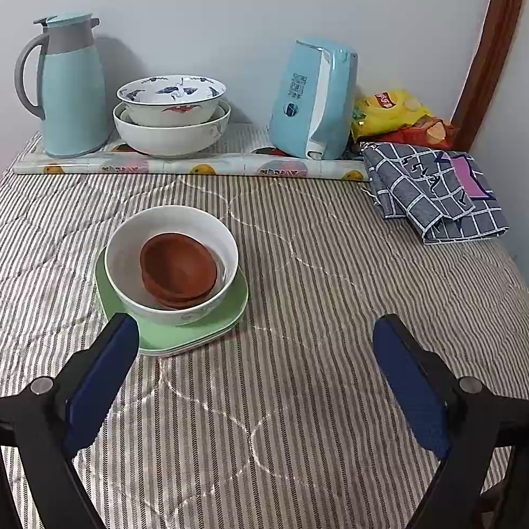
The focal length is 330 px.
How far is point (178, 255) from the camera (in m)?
0.309
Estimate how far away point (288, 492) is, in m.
0.213
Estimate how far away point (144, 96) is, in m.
0.537
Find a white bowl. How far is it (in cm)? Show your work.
Position in the image: (127, 269)
Endpoints: (119, 296), (228, 228)
Span in the image = √((228 - 119)² + (296 - 228)²) = 128 px
Real span ≈ 12.2 cm
Depth = focal length · real span / span in the image = 330 · 12.2 / 128 = 31.5 cm
